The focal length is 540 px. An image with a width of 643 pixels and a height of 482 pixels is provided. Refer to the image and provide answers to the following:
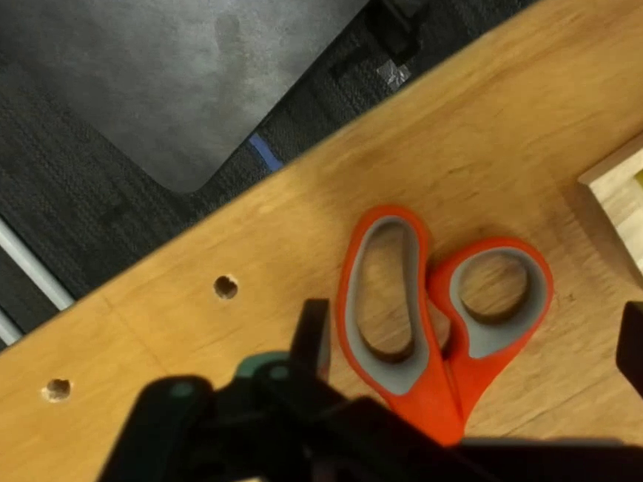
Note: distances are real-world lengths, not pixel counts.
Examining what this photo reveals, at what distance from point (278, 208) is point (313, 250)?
0.020 metres

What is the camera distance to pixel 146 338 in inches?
8.63

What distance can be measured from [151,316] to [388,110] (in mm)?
119

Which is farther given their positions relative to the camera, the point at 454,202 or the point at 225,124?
the point at 225,124

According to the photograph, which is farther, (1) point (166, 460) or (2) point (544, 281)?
(2) point (544, 281)

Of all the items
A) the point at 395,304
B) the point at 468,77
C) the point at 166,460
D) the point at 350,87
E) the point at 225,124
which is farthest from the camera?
the point at 350,87

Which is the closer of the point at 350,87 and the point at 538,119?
the point at 538,119

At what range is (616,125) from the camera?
0.189 metres

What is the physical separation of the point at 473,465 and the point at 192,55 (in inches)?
11.90

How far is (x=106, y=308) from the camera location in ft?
0.712

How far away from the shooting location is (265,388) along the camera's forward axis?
4.37 inches

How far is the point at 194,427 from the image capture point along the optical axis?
99 mm

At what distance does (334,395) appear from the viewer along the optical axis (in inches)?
4.00

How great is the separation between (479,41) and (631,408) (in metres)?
0.162

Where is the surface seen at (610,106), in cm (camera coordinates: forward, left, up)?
(18.8, -10.4, 4.9)

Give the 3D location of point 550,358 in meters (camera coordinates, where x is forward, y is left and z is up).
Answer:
(0.212, -0.093, -0.048)

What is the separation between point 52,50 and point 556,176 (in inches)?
11.37

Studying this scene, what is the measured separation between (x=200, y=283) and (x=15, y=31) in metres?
0.220

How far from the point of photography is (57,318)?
220mm

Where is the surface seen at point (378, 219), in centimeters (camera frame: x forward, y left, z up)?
(19.7, -2.1, 0.8)

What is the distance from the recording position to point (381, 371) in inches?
8.21

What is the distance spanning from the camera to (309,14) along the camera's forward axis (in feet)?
1.040

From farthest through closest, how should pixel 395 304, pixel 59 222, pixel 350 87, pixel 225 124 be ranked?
pixel 59 222
pixel 350 87
pixel 225 124
pixel 395 304
